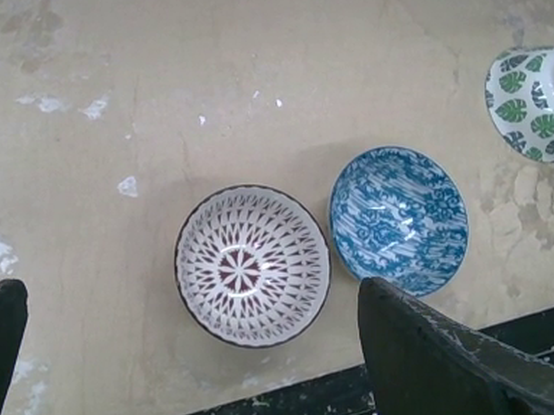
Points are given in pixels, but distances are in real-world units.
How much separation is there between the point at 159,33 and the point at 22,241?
0.208 metres

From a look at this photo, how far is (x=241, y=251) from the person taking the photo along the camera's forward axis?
0.440m

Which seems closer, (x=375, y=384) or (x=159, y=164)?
(x=375, y=384)

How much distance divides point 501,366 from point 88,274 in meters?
0.369

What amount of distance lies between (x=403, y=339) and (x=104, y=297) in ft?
1.108

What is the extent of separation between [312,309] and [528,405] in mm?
335

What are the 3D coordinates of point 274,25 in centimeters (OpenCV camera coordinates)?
(-0.3, -16.6, 50.9)

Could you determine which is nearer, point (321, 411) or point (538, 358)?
point (321, 411)

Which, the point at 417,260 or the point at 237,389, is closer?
the point at 237,389

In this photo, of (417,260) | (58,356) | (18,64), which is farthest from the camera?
(417,260)

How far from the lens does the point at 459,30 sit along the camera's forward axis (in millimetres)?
574

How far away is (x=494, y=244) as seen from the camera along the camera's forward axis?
0.534 meters

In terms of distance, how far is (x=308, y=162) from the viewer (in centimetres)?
49.1

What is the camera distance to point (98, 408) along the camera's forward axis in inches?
15.64

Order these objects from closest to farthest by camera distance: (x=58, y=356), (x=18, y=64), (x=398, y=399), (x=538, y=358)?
(x=398, y=399) → (x=58, y=356) → (x=18, y=64) → (x=538, y=358)

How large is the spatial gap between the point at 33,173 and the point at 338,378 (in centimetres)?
29.1

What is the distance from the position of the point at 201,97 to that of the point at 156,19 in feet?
0.260

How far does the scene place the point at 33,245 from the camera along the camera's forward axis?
0.404m

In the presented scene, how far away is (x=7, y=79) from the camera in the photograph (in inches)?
16.61

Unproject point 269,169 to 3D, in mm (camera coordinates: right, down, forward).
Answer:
(-8, -33, 478)

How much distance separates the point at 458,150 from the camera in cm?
54.3

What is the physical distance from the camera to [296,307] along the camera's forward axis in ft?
1.370

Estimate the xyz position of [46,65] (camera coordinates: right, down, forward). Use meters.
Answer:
(-0.186, -0.115, 0.434)
